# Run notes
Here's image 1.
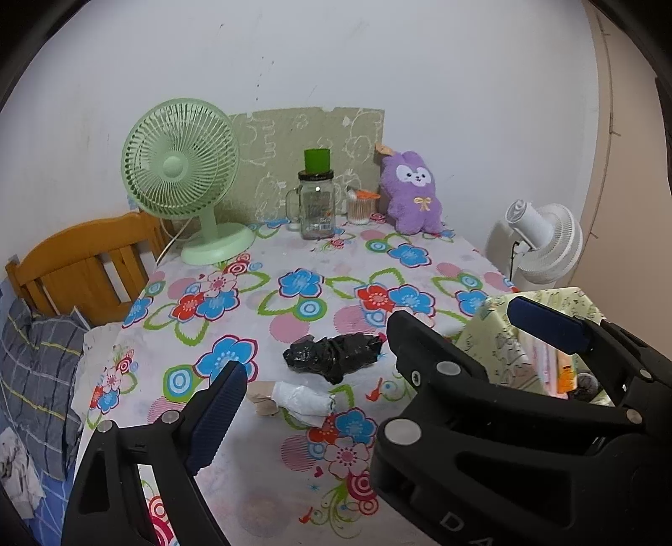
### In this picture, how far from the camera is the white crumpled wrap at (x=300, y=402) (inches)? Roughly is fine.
9

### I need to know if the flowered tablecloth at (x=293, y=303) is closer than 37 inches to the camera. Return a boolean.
True

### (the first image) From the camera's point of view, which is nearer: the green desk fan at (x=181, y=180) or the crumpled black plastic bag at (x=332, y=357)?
crumpled black plastic bag

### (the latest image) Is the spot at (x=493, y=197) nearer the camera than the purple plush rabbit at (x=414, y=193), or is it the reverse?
purple plush rabbit at (x=414, y=193)

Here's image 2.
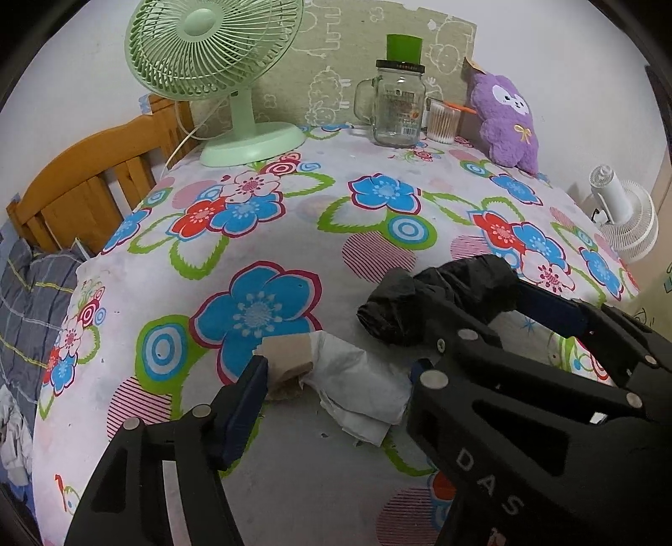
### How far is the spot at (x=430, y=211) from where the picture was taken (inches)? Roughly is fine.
9

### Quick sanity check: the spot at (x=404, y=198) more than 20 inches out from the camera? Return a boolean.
False

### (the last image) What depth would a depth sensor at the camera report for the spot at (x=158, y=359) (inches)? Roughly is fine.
5

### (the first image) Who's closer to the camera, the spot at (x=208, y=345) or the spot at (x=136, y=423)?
spot at (x=136, y=423)

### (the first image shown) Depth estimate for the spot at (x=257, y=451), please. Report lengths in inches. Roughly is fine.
8

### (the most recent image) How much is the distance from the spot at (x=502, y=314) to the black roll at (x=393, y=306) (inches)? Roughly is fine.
4

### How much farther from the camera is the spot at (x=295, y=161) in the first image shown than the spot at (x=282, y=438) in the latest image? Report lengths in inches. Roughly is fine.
18

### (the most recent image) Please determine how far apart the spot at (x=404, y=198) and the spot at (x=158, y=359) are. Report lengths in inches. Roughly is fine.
10

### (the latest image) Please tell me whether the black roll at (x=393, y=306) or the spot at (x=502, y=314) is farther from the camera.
spot at (x=502, y=314)

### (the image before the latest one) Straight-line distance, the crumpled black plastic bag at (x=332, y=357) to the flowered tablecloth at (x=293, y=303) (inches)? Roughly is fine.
5

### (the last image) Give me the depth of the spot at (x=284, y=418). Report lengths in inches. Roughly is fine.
4

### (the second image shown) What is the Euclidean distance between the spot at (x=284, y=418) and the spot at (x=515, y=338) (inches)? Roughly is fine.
6

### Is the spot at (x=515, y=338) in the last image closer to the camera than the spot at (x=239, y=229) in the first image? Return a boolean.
True

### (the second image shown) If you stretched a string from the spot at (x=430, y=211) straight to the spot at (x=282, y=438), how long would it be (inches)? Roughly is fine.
9

